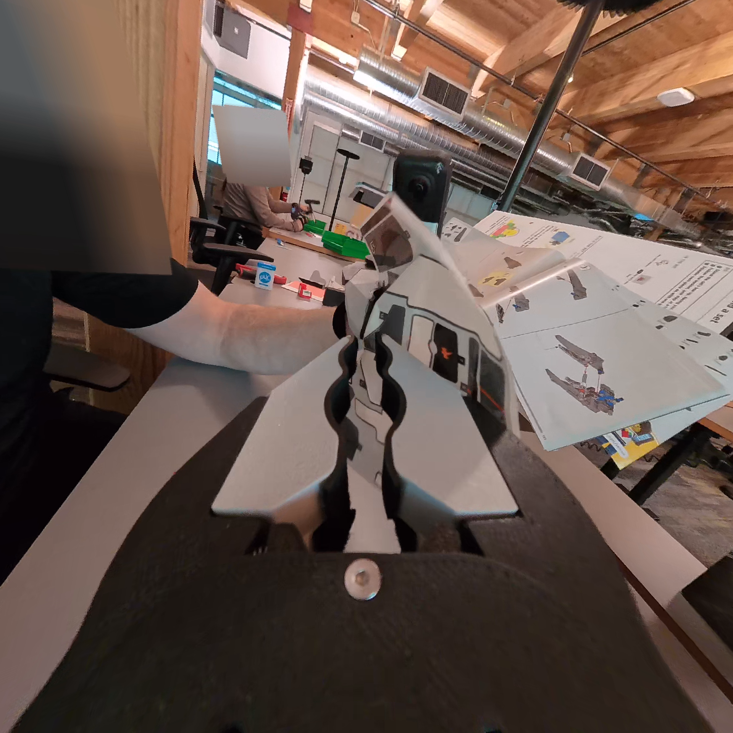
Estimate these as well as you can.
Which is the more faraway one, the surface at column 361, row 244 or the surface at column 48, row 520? The surface at column 361, row 244.
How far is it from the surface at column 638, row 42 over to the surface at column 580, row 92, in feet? 3.5 ft.
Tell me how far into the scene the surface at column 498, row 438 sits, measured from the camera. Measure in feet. 0.3 ft.
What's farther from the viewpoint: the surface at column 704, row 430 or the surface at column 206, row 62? The surface at column 206, row 62.
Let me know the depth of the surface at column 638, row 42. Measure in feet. 10.4 ft.
